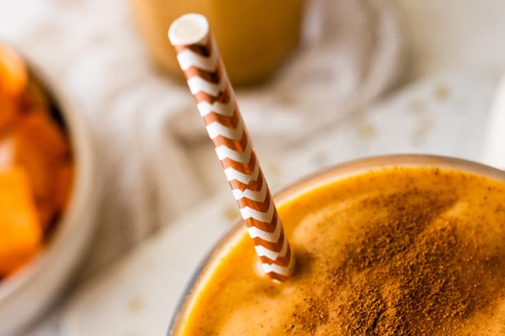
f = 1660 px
Tell me which of the point at (x=372, y=113) and the orange striped paper straw near (x=232, y=140) sits nearer to the lens. -> The orange striped paper straw near (x=232, y=140)
Work out how far the point at (x=332, y=96) is from the camera's viewpoint. -> 45.3 cm
Next, the distance between the orange striped paper straw near (x=232, y=140) and the point at (x=372, y=113). -> 17.1 cm
If you stretched a string from the point at (x=261, y=304) straight to the point at (x=14, y=82), how long would it be? -> 12.9 cm
Report the depth value at the point at (x=14, y=82). -> 40.3 cm
Does the gap between the lens and the point at (x=261, y=304) exceed 70 cm? (yes/no) -> No
